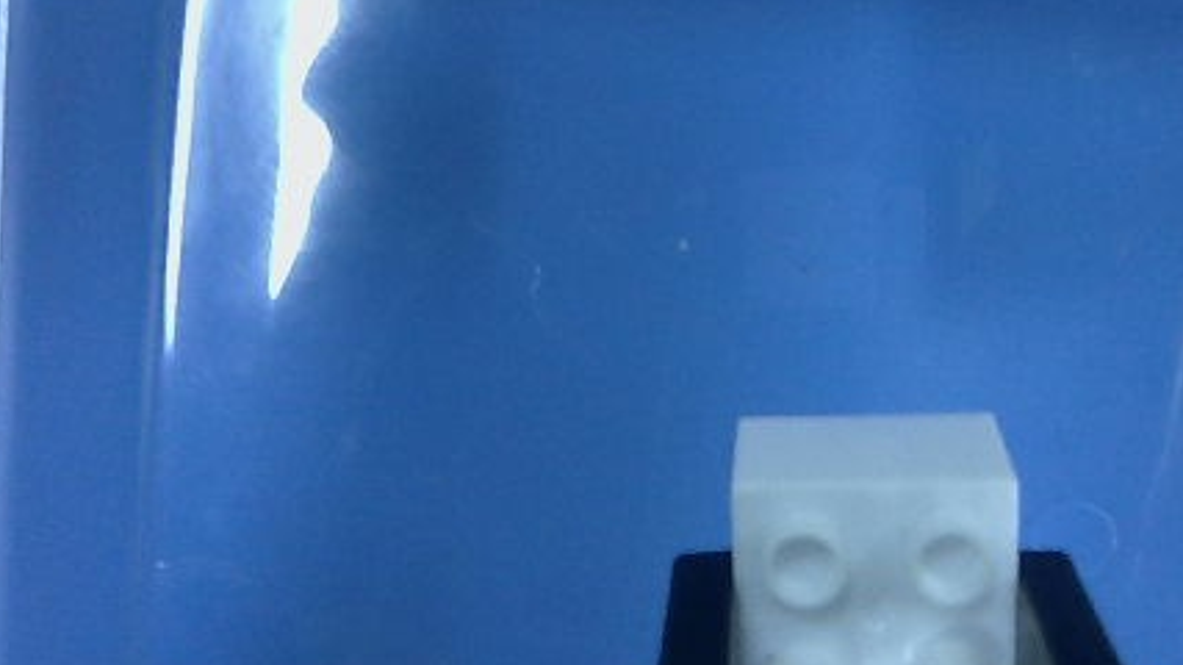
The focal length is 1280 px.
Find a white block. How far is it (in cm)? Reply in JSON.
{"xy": [876, 525], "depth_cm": 14.1}
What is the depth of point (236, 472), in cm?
23.6
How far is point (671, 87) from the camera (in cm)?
22.4
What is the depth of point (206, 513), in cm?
23.7
